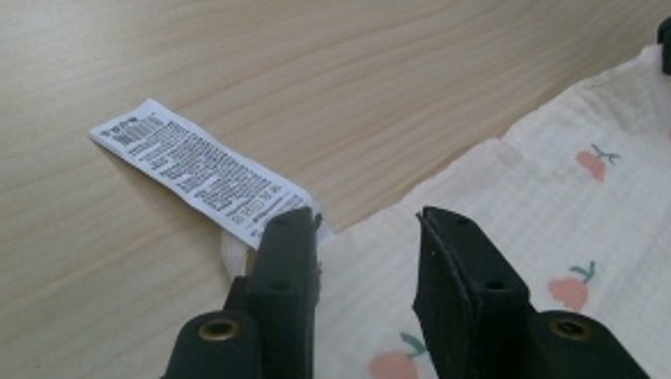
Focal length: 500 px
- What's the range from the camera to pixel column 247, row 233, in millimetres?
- 163 millimetres.
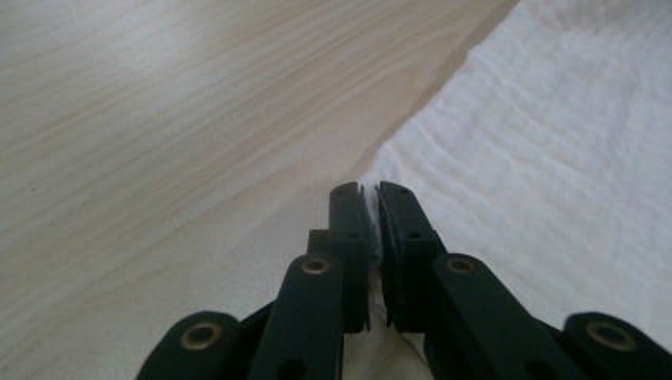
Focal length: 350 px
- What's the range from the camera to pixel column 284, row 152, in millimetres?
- 128 millimetres.
